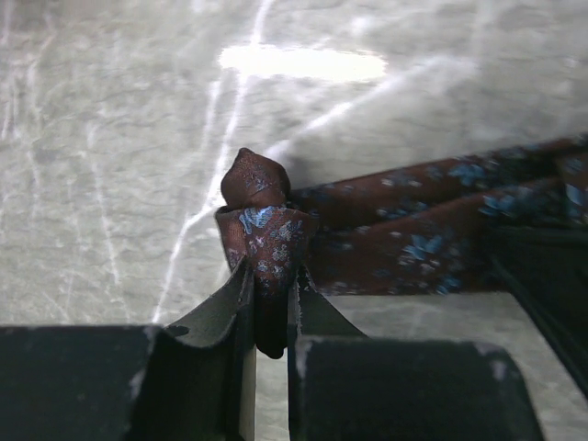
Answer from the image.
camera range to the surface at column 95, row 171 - 0.208 m
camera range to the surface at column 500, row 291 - 0.160 m
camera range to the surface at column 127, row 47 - 0.180 m
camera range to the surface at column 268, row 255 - 0.118 m
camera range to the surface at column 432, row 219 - 0.152 m
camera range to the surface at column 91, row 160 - 0.206 m
